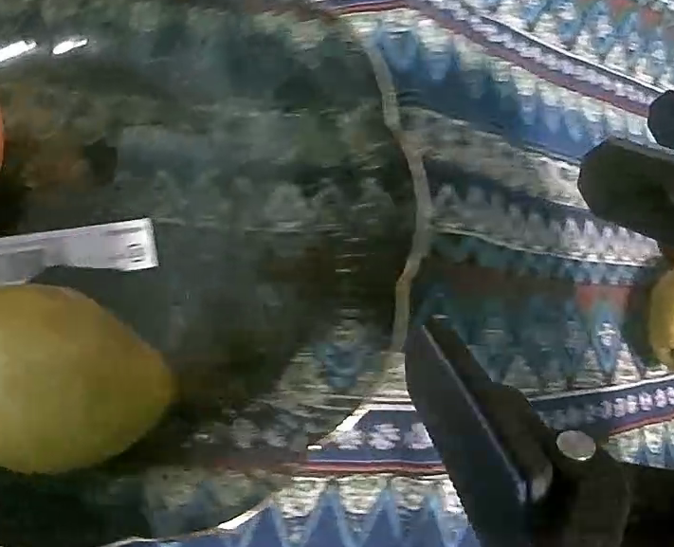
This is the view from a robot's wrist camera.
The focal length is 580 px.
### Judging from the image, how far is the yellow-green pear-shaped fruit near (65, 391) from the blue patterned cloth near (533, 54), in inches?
12 inches

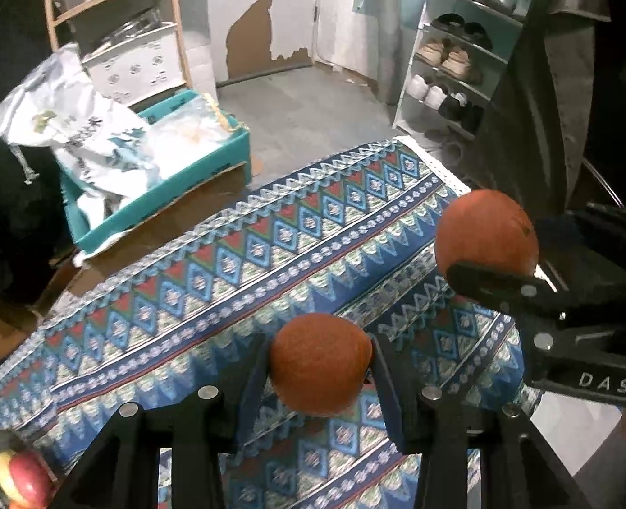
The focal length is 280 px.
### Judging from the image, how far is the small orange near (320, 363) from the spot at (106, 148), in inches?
19 inches

